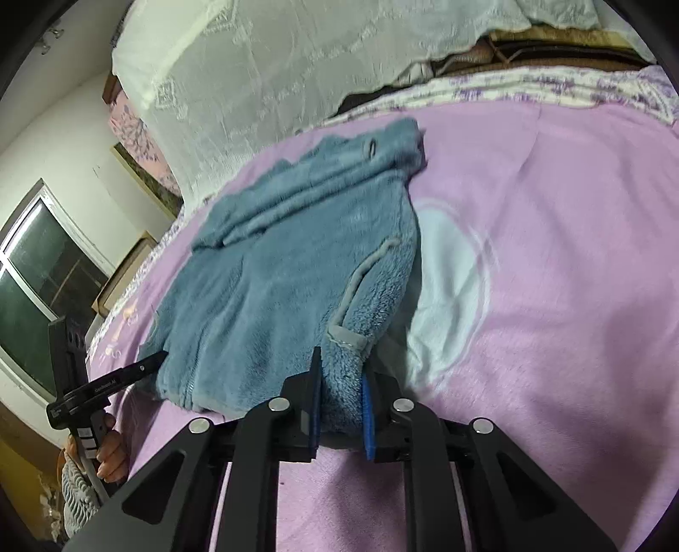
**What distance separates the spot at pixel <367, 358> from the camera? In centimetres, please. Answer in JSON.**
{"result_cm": 11.4}

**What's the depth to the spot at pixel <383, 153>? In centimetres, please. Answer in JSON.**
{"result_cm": 23.2}

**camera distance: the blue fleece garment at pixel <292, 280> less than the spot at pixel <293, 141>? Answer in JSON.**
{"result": true}

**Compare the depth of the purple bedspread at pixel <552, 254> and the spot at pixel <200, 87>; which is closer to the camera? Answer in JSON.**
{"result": "purple bedspread at pixel <552, 254>"}

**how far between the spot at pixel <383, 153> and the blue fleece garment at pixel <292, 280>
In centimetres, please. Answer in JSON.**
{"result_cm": 15.5}

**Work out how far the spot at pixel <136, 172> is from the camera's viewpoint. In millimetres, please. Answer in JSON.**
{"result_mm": 1268}

